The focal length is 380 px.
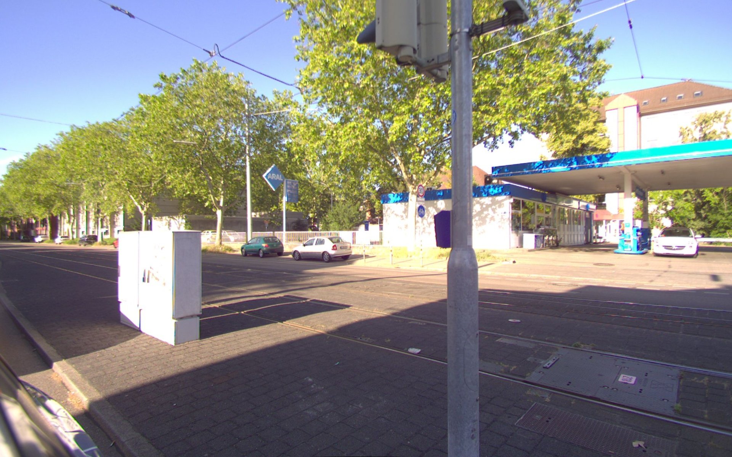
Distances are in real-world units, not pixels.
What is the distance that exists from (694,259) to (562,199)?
568 inches

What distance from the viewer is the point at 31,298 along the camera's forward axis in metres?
8.58

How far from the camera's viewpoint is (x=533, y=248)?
23.4m

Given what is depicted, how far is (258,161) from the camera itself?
31548mm

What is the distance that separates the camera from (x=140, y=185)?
40075mm

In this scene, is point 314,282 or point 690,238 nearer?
point 314,282

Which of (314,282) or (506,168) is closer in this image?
(314,282)

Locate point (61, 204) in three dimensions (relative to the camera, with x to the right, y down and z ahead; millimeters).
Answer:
(-47932, -3554, 61021)

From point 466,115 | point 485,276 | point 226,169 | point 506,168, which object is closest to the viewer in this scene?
point 466,115

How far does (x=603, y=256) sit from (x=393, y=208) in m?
13.8

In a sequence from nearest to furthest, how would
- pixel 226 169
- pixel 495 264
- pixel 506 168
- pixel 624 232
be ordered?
pixel 495 264 < pixel 506 168 < pixel 226 169 < pixel 624 232

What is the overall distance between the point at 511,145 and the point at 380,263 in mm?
9417

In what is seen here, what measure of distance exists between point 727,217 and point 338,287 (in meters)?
44.3

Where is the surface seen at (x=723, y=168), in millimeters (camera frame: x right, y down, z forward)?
(19628, -3092, 20561)

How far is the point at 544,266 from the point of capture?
15.9 m

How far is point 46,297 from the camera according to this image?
8.58 meters

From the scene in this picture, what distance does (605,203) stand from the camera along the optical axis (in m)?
58.1

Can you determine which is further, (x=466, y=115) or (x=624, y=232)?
(x=624, y=232)

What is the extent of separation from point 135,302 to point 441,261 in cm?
1437

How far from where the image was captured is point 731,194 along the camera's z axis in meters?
36.2

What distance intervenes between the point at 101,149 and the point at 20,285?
31731 mm

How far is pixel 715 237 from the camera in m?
42.3

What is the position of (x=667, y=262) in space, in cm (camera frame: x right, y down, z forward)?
(1305, 144, 1617)
